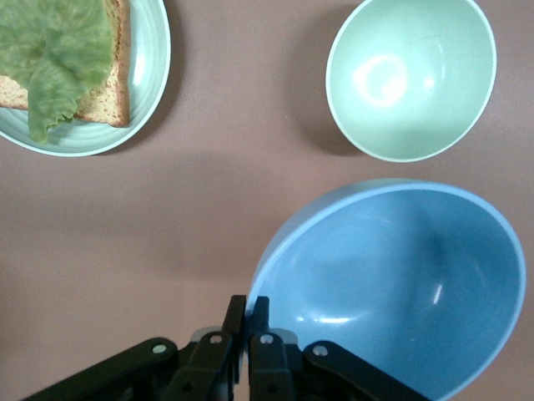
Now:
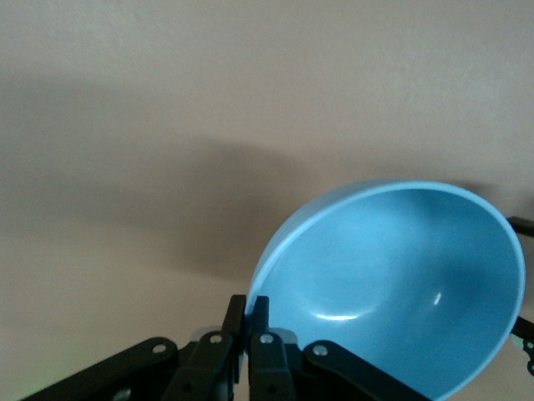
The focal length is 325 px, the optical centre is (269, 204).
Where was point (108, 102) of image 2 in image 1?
hidden
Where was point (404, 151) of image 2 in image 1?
out of view
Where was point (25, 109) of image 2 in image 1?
hidden
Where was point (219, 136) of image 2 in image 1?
hidden
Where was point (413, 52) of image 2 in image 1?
out of view
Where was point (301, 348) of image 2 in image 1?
moved
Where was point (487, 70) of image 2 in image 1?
out of view
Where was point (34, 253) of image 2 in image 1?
hidden
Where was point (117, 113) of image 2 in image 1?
hidden
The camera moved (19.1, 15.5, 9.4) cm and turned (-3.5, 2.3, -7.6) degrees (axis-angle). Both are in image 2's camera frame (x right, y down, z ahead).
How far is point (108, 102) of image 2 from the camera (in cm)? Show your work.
Match in image 1: hidden, so can't triangulate
Estimated depth ≈ 27.6 cm
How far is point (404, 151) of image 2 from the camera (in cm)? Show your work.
Match in image 1: out of view, so can't triangulate
Estimated depth ≈ 29.4 cm
